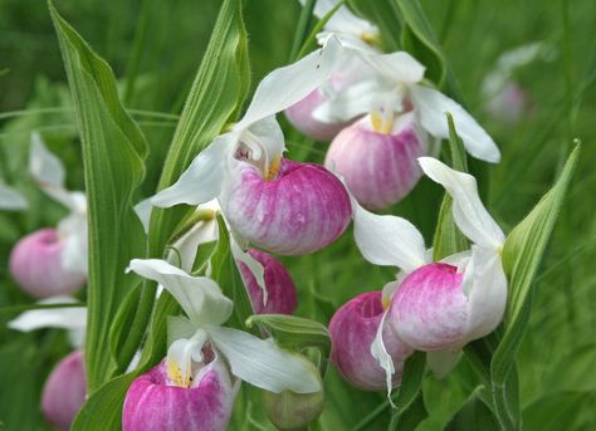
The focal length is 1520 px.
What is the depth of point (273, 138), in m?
0.541
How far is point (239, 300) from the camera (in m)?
0.521
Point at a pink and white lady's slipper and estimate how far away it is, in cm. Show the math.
Location: (445, 283)
Endpoints: (435, 160), (443, 373)
Apparent span = sqrt((443 - 435)^2 + (373 - 160)^2) = 213 px
Actual span: about 7.1 cm
Depth = focal length * actual span / apparent span = 1520 * 7.1 / 213 = 50.7 cm
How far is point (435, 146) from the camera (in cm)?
67.0
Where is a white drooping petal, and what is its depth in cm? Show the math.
Location: (264, 362)
Endpoints: (206, 329), (321, 388)
Apparent span = sqrt((321 - 206)^2 + (388 - 329)^2) = 129 px
Actual span: about 4.4 cm
Depth = focal length * actual span / apparent span = 1520 * 4.4 / 129 = 51.8 cm
